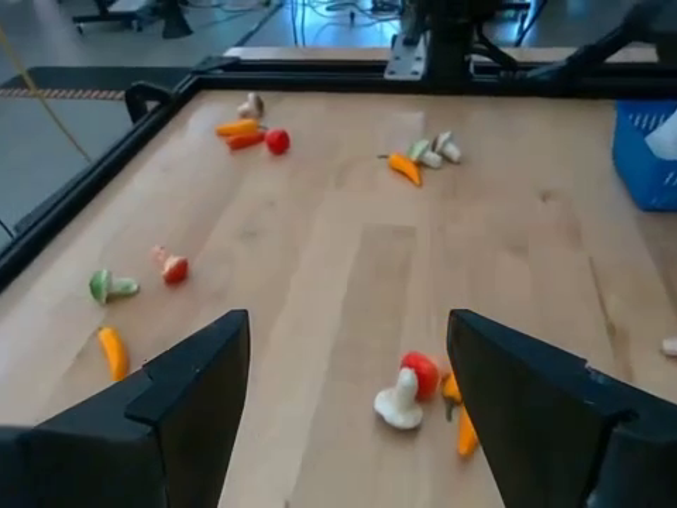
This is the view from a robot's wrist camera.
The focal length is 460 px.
Query: Estimate depth: the blue basket near (673, 185).
Result: 37.9 cm
Query: Test item: indicate whether the blue basket near (673, 185) is located left or right of the gripper.
Result: Right
